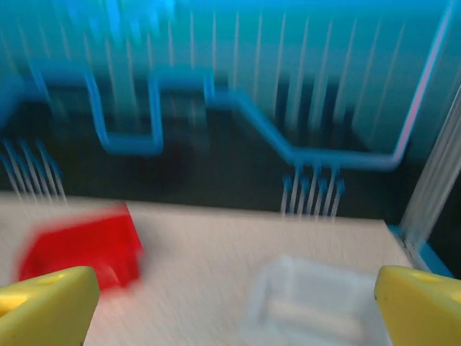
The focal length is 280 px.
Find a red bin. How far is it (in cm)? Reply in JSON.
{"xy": [104, 243], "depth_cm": 50.3}
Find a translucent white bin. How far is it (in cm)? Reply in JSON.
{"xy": [305, 303], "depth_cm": 43.3}
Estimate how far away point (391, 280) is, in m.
0.085
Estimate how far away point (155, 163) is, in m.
0.592
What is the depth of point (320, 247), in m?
0.541
